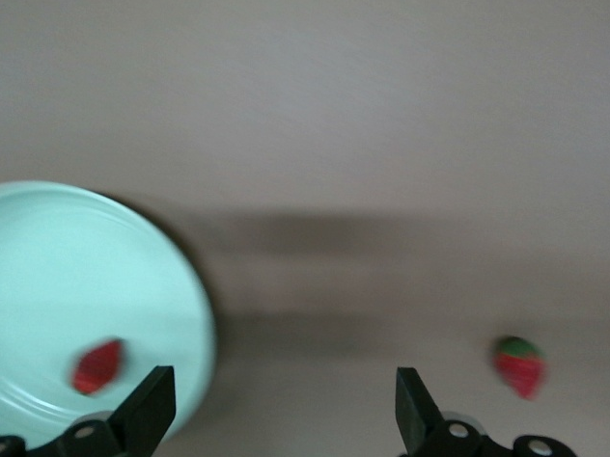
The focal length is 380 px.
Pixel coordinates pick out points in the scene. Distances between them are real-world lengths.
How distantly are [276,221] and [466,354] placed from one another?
0.172 metres

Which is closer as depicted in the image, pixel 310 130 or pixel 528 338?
pixel 310 130

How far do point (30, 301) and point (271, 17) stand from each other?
25.6cm

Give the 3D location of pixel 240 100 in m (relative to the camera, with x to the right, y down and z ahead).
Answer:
(-0.041, -0.082, 0.242)

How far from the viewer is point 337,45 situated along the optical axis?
23.4cm

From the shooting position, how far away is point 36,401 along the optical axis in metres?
0.278

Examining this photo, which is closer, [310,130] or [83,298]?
[310,130]

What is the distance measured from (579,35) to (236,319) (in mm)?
291

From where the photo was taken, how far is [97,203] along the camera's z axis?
240 millimetres

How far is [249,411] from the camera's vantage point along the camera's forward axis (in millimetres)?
287

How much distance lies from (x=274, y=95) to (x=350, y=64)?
52 mm

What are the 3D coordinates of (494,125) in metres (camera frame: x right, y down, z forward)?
(0.124, -0.067, 0.242)

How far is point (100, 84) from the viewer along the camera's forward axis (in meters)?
0.242

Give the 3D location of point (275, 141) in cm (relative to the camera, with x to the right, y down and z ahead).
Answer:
(-1.9, -5.7, 24.7)

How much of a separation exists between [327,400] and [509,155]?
219mm

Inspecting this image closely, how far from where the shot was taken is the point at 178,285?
0.259 meters

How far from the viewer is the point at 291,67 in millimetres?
237

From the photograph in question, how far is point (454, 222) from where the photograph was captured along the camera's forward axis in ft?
0.836

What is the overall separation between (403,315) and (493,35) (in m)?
0.193

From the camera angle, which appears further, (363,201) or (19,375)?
(19,375)

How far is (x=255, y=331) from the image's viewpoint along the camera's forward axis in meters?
0.273
